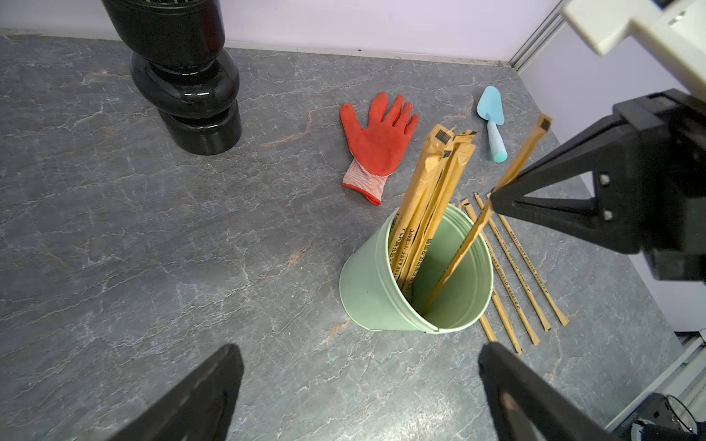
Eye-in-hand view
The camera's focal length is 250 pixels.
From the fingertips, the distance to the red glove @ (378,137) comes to 38.3 centimetres.
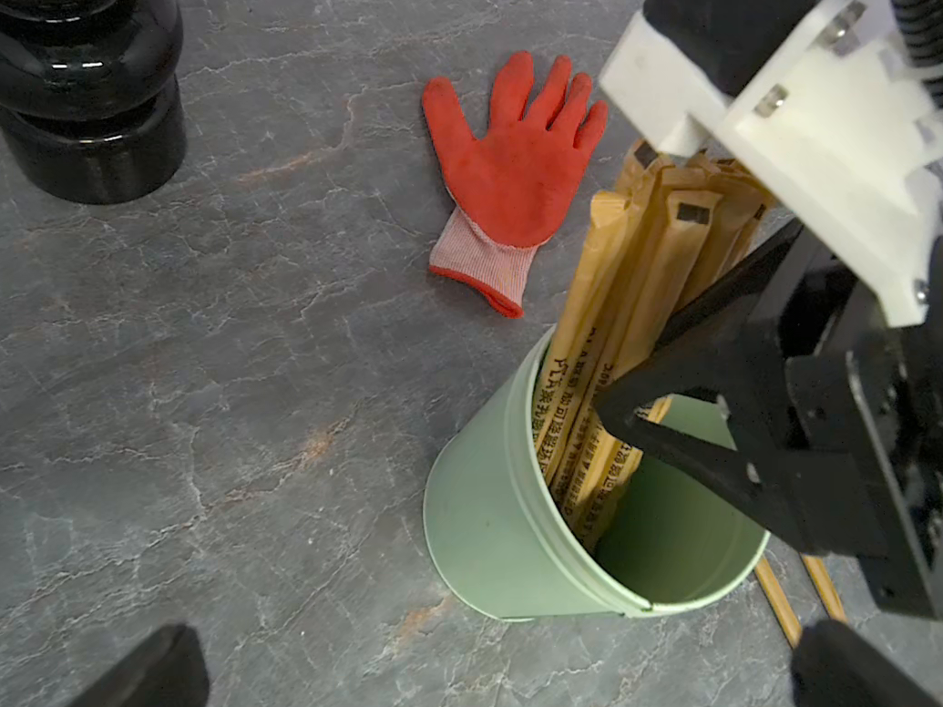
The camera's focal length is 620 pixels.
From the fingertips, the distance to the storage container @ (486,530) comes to 15.5 centimetres.
